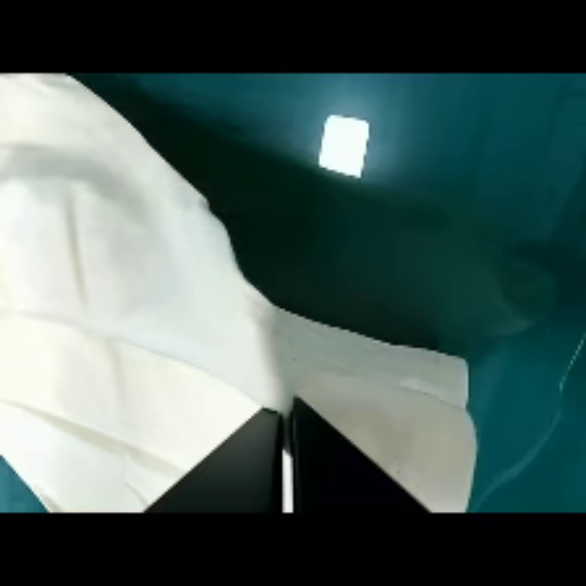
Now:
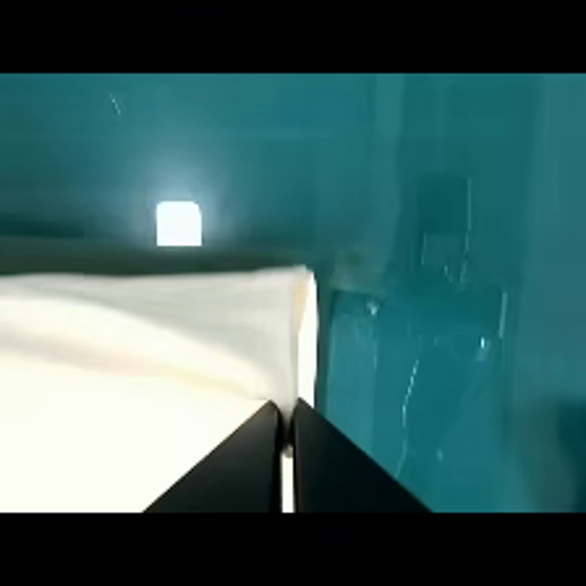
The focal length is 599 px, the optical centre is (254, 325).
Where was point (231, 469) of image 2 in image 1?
on the gripper
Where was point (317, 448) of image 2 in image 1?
on the gripper
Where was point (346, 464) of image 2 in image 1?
on the gripper
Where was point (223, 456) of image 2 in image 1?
on the gripper
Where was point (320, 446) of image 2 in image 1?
on the gripper
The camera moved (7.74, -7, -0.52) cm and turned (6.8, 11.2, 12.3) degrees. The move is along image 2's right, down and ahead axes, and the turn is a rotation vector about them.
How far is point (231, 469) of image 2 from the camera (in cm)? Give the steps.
Same point in image 1: it moves with the camera, so can't triangulate
Estimated depth ≈ 12.1 cm
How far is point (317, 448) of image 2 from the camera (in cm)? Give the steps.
Same point in image 1: it moves with the camera, so can't triangulate
Estimated depth ≈ 13.2 cm
